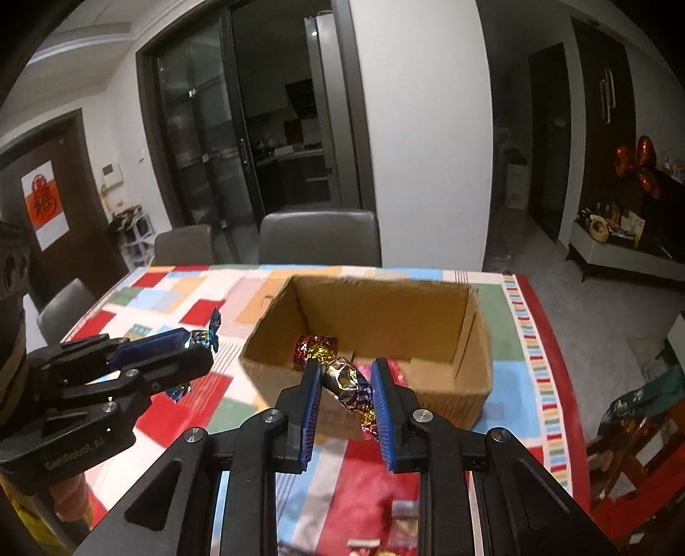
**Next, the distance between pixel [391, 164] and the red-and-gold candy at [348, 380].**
roughly 1241 mm

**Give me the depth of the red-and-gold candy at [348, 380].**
roughly 113 mm

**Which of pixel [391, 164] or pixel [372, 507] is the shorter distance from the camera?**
pixel [372, 507]

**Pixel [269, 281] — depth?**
roughly 634 mm

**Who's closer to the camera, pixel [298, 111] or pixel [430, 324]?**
pixel [430, 324]

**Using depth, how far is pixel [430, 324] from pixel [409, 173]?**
roughly 1044 mm

